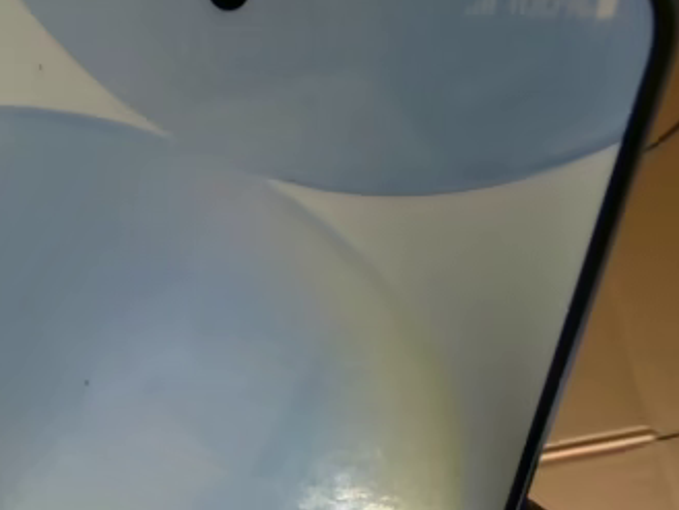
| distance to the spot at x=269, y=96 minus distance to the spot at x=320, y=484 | -2.0 centimetres |
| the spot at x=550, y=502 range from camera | 89.4 centimetres |
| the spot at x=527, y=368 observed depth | 7.5 centimetres |
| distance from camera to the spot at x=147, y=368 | 6.9 centimetres |
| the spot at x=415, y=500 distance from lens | 8.2 centimetres |
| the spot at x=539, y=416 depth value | 7.8 centimetres |
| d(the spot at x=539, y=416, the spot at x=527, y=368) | 0.7 centimetres |
